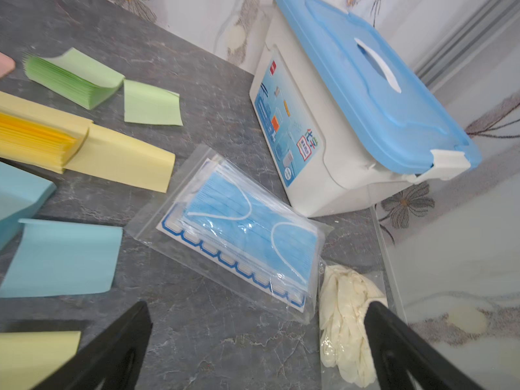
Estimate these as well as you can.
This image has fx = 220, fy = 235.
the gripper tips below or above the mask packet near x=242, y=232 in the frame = below
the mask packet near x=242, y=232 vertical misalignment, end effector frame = down: 9.5 centimeters
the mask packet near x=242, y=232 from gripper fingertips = 20.5 centimeters
